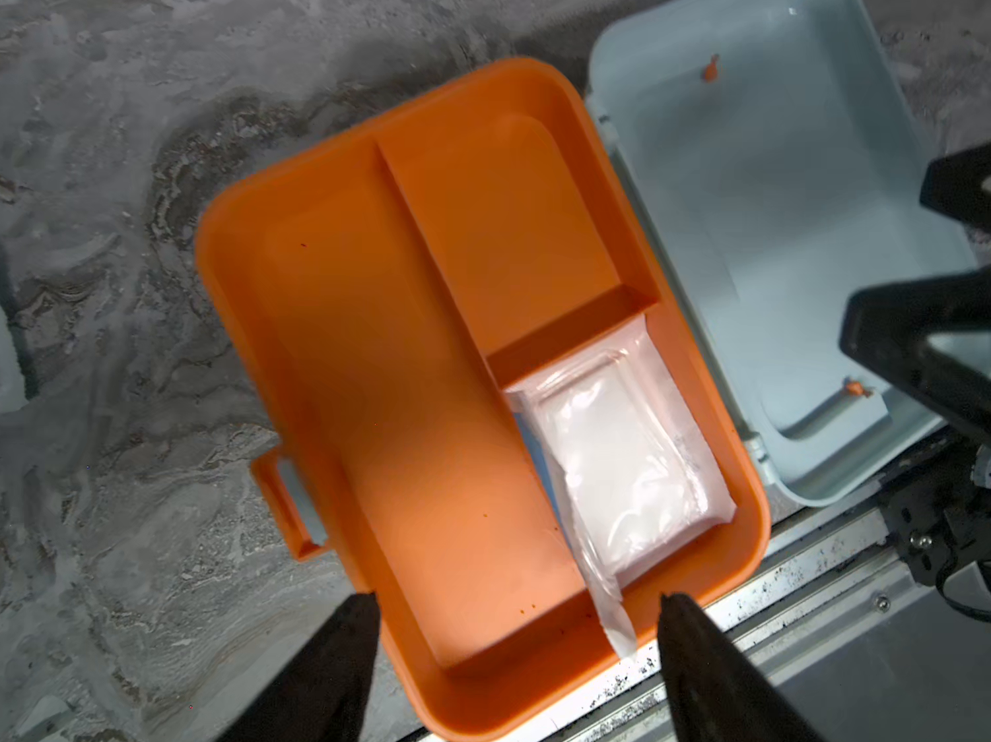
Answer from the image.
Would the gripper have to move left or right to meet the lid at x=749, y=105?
Right
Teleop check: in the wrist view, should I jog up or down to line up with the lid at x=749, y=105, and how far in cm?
10.1 cm up
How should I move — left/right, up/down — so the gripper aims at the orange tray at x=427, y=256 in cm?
4.1 cm to the left, then 4.4 cm up
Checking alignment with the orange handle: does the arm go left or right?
Left
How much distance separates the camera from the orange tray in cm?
19.4 cm
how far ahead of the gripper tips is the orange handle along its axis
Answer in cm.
8.1 cm
